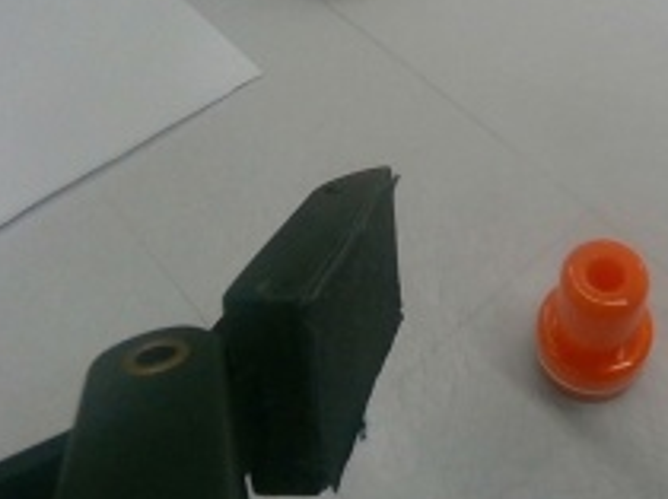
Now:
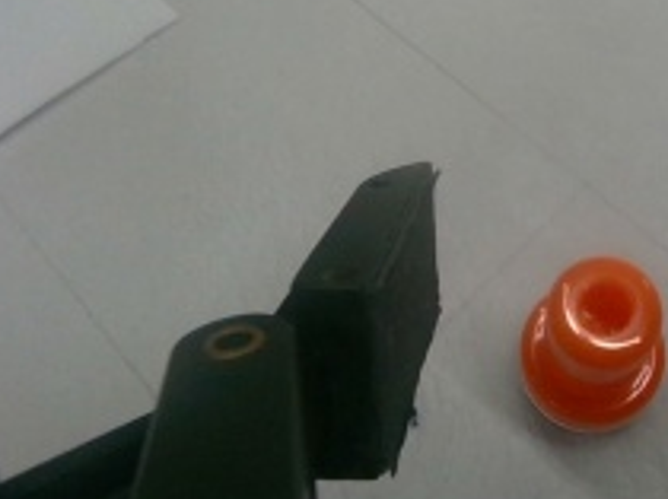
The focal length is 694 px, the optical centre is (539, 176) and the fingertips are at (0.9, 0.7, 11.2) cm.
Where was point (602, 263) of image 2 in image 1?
[600, 244]
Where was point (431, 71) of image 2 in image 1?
[464, 120]
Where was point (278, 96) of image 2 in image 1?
[340, 136]
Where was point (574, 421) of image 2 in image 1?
[580, 382]
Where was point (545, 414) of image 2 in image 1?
[557, 380]
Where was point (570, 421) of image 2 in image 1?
[578, 382]
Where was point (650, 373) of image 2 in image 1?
[641, 344]
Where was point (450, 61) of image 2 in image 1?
[480, 113]
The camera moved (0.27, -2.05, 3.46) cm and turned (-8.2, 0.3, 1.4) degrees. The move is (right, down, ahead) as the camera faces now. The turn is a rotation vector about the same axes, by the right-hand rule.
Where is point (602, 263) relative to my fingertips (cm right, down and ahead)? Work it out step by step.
Same point in image 1: (600, 244)
Lens distortion: small
With the camera's turn undone = (600, 244) rotated by (8.2, -0.3, -1.4) degrees = (597, 143)
Disparity in y = 143 − 263 = -120 px
Pixels from centre = 143 − 176 = -33 px
Depth = (focal length × move down − pixels from centre × move ahead) / disparity = (694 × (-2.05) − (-33) × 3.46) / (-120) = (-1422.7 − (-114.18)) / (-120) = -1308.52 / (-120) = 10.9 cm
Right of the camera = (x − centre x) × depth / focal length = (602 − 539) × 10.9 / 694 = 1.0 cm
Down from the camera = (y − centre y) × depth / focal length = (263 − 176) × 10.9 / 694 = 1.4 cm
Offset = (right, down, depth) − fingertips = (1.0, 1.4, 10.9) − (0.9, 0.7, 11.2) = (0.1, 0.7, -0.3) cm
Between the fingers? yes
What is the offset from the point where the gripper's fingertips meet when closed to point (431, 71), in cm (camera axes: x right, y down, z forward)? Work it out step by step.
Same point in image 1: (464, 120)
Lens distortion: small
With the camera's turn undone = (464, 120) rotated by (8.2, -0.3, -1.4) degrees = (456, 20)
Disparity in y = 20 − 71 = -51 px
Pixels from centre = 20 − 176 = -156 px
Depth = (focal length × move down − pixels from centre × move ahead) / disparity = (694 × (-2.05) − (-156) × 3.46) / (-51) = (-1422.7 − (-539.76)) / (-51) = -882.94 / (-51) = 17.3 cm
Right of the camera = (x − centre x) × depth / focal length = (431 − 539) × 17.3 / 694 = -2.7 cm
Down from the camera = (y − centre y) × depth / focal length = (71 − 176) × 17.3 / 694 = -2.6 cm
Offset = (right, down, depth) − fingertips = (-2.7, -2.6, 17.3) − (0.9, 0.7, 11.2) = (-3.6, -3.3, 6.1) cm
Between the fingers? no
